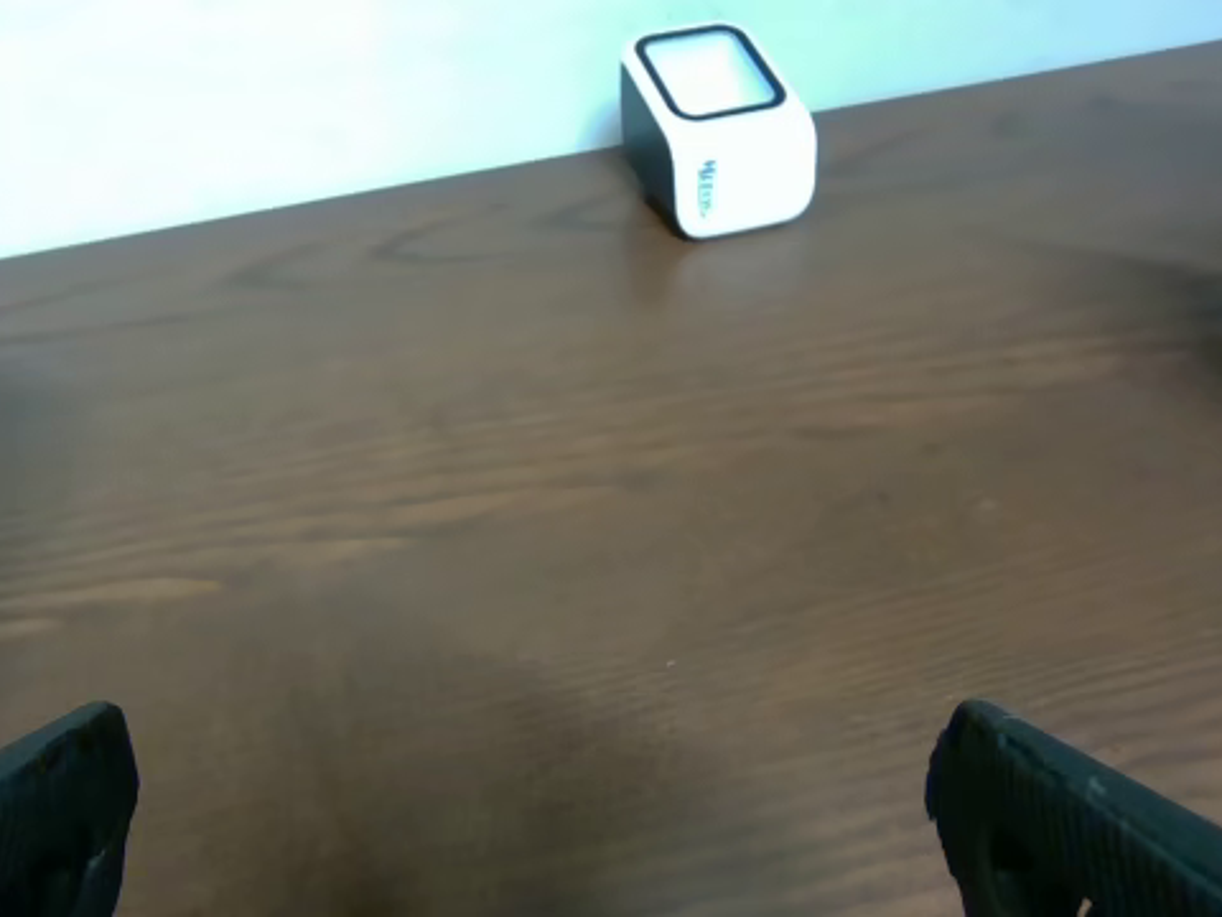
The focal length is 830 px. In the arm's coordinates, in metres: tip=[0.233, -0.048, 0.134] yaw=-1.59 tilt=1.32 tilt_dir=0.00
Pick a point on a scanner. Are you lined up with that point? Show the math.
Scanner: at (721, 128)
Where the gripper would land, going straight down: below the picture
Gap right in the picture ≈ 0.100 m
Gap up in the picture ≈ 0.401 m
Picture right, in the arm's axes = (cos(yaw), sin(yaw)) = (cos(-1.59), sin(-1.59)) = (-0.019, -1.000)
Picture up, in the arm's axes = (-sin(yaw), cos(yaw)) = (1.000, -0.019)
Move = gap right * picture right + gap up * picture up = 0.100 * (-0.019, -1.000) + 0.401 * (1.000, -0.019) = (0.399, -0.108) m
Goal = tip + move = (0.233, -0.048) + (0.399, -0.108) = (0.632, -0.156) m
Distance to move = sqrt(0.399^2 + (-0.108)^2) = 0.413 m
Lined up (within 0.02 m)? 0.413 >= 0.02, so no
